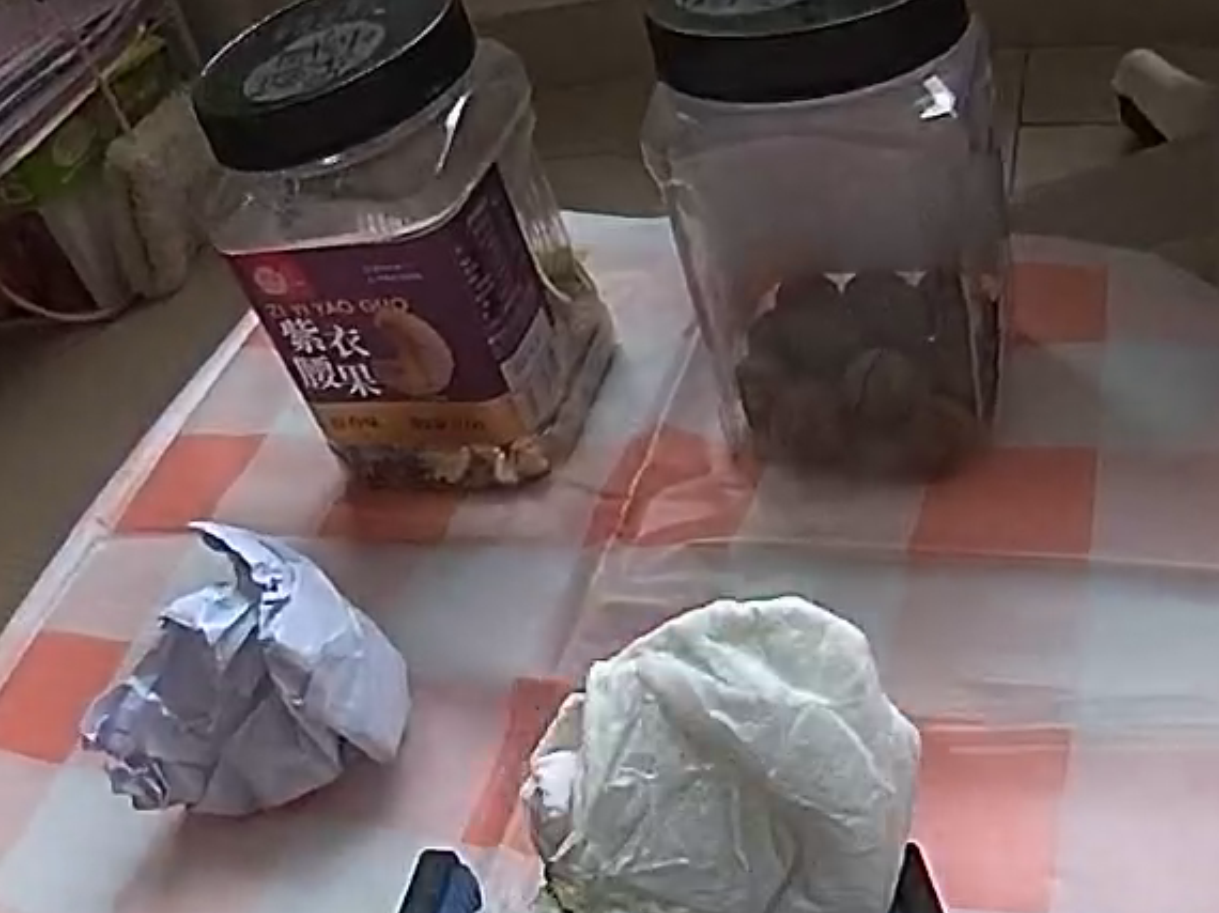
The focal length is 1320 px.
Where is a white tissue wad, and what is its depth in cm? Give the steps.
Location: (253, 681)
Endpoints: (143, 638), (351, 754)
Apparent size = sqrt((351 - 143)**2 + (754 - 638)**2) = 238 px
Actual size ~ 7.0 cm
Depth = focal length * actual size / apparent size = 1320 * 7.0 / 238 = 38.8 cm
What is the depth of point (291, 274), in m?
0.41
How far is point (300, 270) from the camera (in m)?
0.40
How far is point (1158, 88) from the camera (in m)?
0.89
